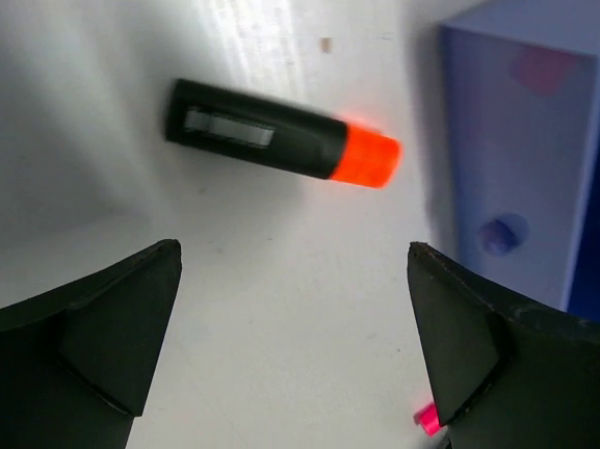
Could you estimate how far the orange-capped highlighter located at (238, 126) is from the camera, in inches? It's roughly 6.1 in from the lens.
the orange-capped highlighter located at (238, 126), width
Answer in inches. Looks like 1.0 in.
